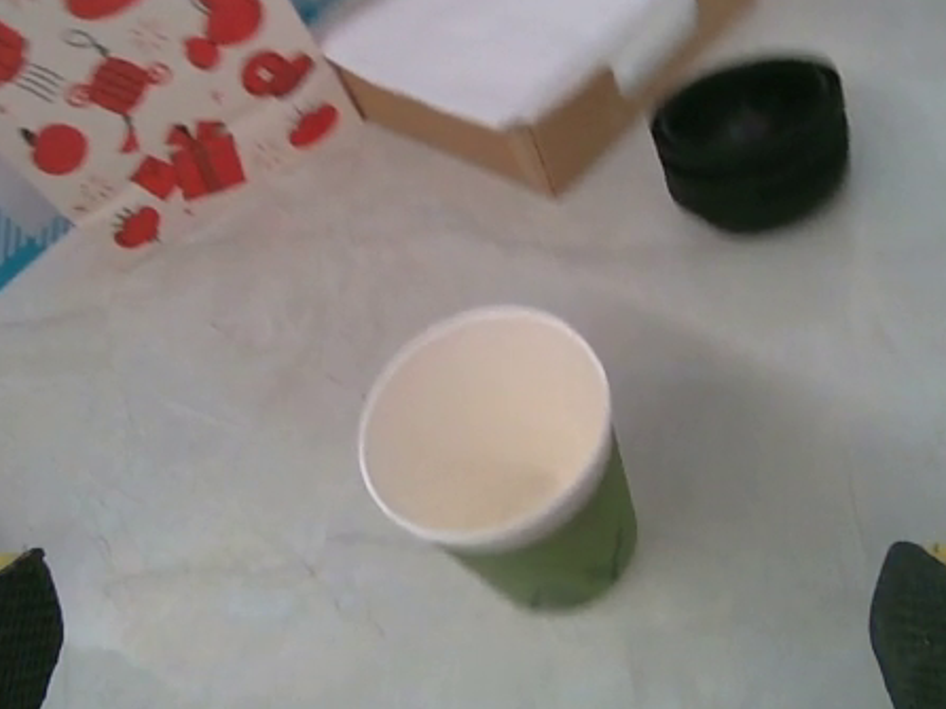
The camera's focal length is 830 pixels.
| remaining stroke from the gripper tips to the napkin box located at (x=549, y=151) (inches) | 15.2 |
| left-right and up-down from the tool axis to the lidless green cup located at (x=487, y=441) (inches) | right by 0.5 / down by 5.0 |
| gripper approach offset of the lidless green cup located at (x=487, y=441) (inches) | 7.6 |
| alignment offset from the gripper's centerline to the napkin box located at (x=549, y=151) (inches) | right by 2.0 / down by 2.8 |
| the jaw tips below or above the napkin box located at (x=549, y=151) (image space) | below |
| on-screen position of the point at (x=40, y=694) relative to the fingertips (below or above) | below |
